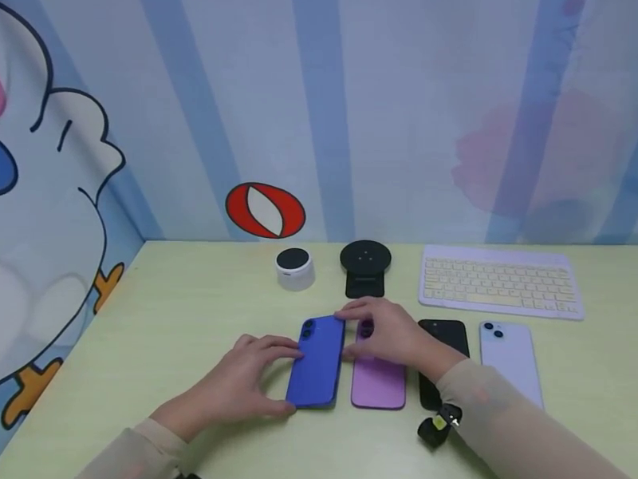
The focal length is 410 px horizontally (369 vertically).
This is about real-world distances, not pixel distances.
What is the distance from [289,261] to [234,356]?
0.662 feet

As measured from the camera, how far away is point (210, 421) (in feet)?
1.530

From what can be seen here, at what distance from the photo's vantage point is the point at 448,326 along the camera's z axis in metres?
0.601

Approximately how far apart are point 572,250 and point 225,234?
634 millimetres

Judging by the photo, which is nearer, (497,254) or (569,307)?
(569,307)

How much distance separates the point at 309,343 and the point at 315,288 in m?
0.125

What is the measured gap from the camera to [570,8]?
0.451 m

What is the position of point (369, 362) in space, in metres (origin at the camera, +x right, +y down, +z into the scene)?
(0.069, 0.188, 0.568)

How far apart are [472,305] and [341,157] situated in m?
0.326

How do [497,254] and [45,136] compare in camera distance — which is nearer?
[45,136]

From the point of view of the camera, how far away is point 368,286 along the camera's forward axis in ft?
2.238

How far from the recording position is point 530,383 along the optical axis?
52.4 centimetres

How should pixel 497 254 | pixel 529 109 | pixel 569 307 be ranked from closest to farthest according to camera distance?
pixel 529 109, pixel 569 307, pixel 497 254

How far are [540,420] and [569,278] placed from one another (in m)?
0.346

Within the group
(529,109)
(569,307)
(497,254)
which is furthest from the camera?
(497,254)

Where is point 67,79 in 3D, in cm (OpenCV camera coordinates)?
(-35.2, -24.9, 60.3)

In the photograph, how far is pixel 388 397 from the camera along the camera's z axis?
53.5cm

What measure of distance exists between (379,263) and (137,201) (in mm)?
449

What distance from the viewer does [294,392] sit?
1.797ft

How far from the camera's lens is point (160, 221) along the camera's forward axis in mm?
799

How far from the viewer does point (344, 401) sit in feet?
1.773

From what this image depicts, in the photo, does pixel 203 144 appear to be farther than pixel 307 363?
Yes

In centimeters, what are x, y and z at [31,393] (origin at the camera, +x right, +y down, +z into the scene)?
(-38.3, 22.7, 58.7)
